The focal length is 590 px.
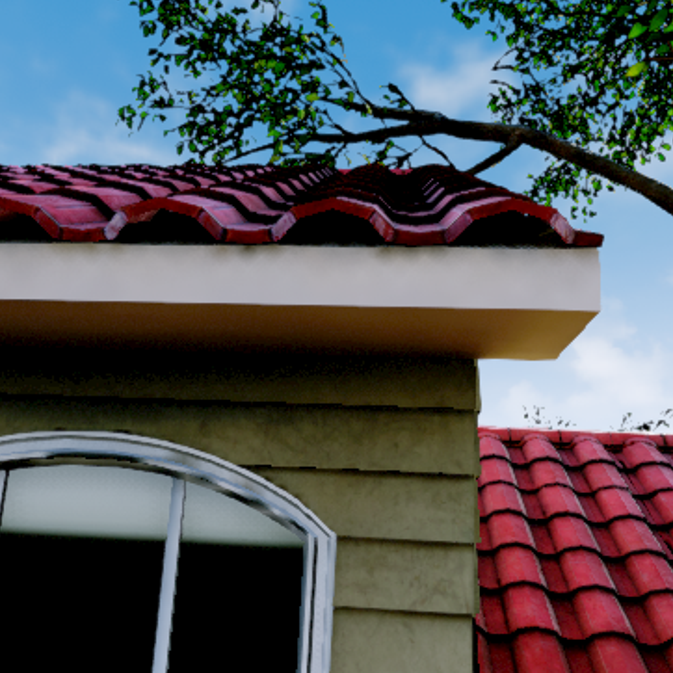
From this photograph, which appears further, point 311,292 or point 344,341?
point 344,341

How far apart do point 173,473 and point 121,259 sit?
0.82 metres

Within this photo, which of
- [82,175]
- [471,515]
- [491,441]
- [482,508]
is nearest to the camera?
[471,515]

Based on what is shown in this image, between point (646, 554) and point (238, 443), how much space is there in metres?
3.78

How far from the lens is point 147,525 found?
2.23m

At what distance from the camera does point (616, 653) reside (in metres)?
3.61

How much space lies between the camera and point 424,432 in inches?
88.0

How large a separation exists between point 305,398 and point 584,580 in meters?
3.13

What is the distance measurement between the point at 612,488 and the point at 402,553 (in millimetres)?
3913

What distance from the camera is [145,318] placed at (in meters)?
2.11

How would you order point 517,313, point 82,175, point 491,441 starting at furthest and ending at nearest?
1. point 491,441
2. point 82,175
3. point 517,313

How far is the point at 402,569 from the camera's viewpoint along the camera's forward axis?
206 centimetres

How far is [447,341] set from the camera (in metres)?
2.16

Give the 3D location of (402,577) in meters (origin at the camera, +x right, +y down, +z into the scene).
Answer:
(0.24, 0.88, 2.05)

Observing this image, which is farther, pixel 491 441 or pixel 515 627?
pixel 491 441

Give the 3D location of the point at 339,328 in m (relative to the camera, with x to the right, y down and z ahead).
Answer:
(0.01, -0.02, 2.10)

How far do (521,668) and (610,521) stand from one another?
72.2 inches

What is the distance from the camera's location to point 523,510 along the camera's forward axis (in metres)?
4.99

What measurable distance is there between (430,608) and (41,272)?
5.78 feet

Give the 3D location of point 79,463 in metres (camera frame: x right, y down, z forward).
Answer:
(-1.03, 0.51, 2.31)

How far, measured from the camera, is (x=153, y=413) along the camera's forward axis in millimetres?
2335

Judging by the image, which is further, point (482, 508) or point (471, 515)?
point (482, 508)

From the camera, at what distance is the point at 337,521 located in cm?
213
